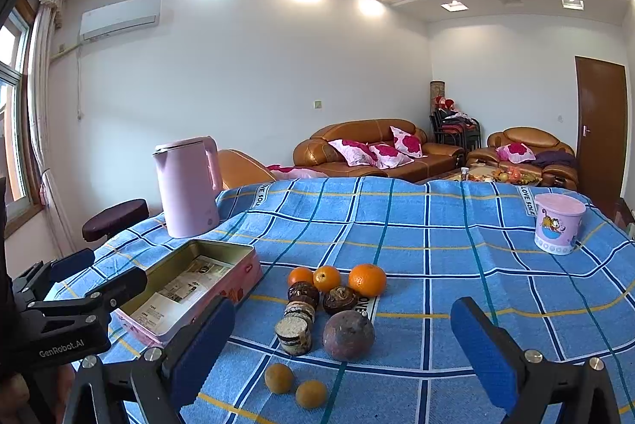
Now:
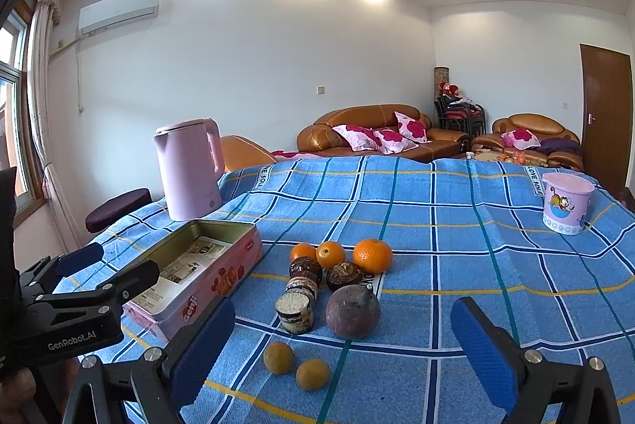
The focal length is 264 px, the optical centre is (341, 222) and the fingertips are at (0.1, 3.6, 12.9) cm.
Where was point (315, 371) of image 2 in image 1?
[313, 391]
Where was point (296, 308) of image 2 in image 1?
[295, 332]
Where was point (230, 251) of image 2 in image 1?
[230, 274]
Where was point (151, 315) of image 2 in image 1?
[154, 335]
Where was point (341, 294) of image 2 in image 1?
[338, 320]
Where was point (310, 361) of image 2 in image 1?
[308, 381]
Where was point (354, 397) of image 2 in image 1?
[350, 415]
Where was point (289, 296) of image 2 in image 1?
[287, 320]
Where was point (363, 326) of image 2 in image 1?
[358, 349]
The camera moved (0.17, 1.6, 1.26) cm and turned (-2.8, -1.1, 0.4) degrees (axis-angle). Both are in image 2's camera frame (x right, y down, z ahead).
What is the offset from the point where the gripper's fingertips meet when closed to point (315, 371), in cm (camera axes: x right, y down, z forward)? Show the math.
Match in image 1: (313, 391)
Lens distortion: too large to triangulate
Depth by eye ≈ 17.6 cm
Right of the camera ≈ -2.0 cm
Down from the camera ≈ 11.3 cm
Offset = (right, down, depth) - fingertips = (-2.0, 11.3, 17.6) - (0.1, 3.6, 12.9) = (-2.1, 7.7, 4.7) cm
Between the fingers? no
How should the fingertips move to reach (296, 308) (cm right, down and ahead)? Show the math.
Match in image 1: (295, 332)
Lens distortion: small
Corrected for the turn = (295, 332) rotated by (2.8, 1.1, -0.4) degrees = (302, 317)
Parallax in y = 317 - 308 = 9 px, too small to triangulate
Depth by eye ≈ 22.8 cm
Right of the camera ≈ -4.1 cm
Down from the camera ≈ 7.8 cm
Offset = (right, down, depth) - fingertips = (-4.1, 7.8, 22.8) - (0.1, 3.6, 12.9) = (-4.2, 4.2, 9.9) cm
Between the fingers? no
